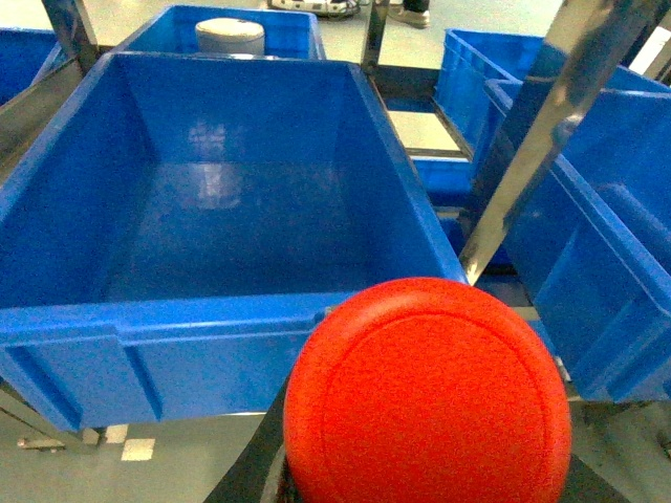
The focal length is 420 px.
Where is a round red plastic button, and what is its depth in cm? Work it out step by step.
Pixel: (429, 393)
Edges: (286, 390), (564, 390)
Apparent size = 564 - 286 = 278 px
Real size ≈ 4.2 cm
Depth = focal length · real size / apparent size = 420 · 4.2 / 278 = 6.3 cm
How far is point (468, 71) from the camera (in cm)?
92.1
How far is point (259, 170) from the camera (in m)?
0.724
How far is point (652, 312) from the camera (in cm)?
35.9
